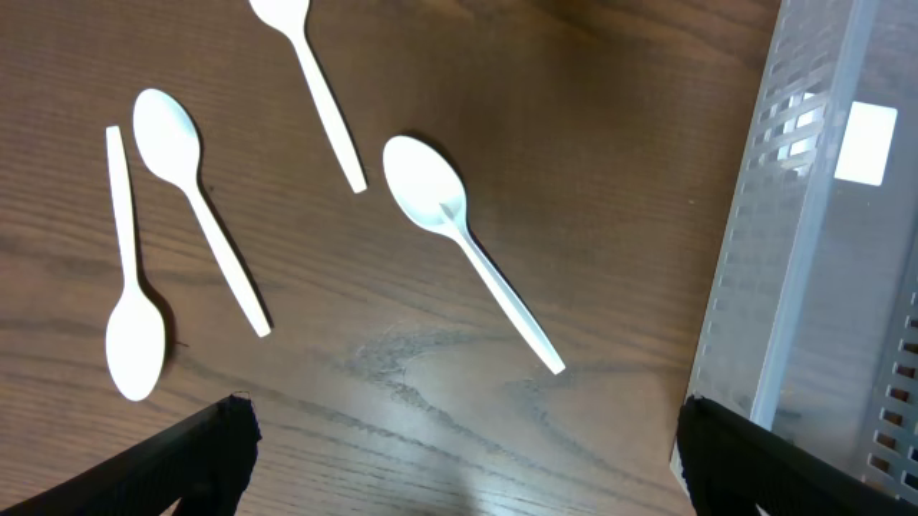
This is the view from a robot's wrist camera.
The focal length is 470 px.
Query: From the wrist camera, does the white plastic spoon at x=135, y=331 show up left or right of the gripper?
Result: left
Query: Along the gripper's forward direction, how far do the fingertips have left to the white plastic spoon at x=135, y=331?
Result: The white plastic spoon at x=135, y=331: 16.2 centimetres.
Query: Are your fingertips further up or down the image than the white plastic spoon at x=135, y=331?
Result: The fingertips are further down in the image.
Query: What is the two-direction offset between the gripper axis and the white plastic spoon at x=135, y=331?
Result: It's 19.9 centimetres left and 9.2 centimetres down in the gripper's frame.
